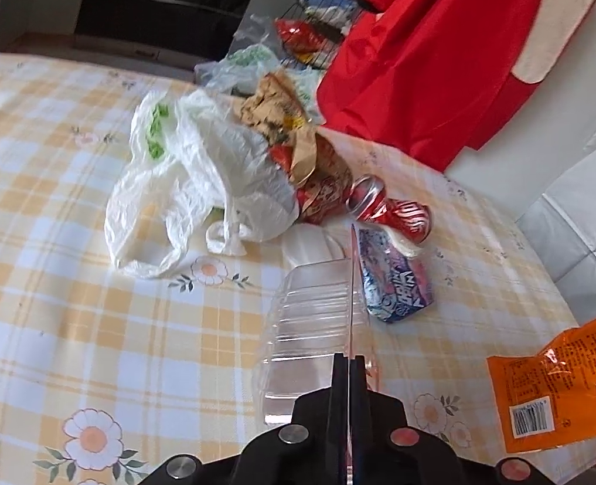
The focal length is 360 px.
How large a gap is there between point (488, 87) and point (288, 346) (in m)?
0.586

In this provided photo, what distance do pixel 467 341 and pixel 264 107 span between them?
1.099 ft

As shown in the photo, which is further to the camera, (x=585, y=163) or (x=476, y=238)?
(x=585, y=163)

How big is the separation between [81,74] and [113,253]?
37.5 cm

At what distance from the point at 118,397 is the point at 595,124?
0.982 metres

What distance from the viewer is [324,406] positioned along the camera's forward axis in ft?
0.300

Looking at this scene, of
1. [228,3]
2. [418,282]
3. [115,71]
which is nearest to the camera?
[418,282]

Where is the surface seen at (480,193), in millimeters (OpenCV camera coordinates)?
(413, -118, 746)

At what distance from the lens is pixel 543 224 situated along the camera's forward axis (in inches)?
30.17

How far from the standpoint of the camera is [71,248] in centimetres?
25.0

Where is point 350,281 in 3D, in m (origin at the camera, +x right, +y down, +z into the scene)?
(0.027, 0.020, 0.182)

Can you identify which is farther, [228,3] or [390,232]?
[228,3]

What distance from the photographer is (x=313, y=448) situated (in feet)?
0.246

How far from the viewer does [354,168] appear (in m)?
0.542

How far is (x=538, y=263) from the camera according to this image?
641 millimetres

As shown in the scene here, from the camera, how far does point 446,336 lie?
1.176 ft

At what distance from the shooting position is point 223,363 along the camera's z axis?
0.242 metres
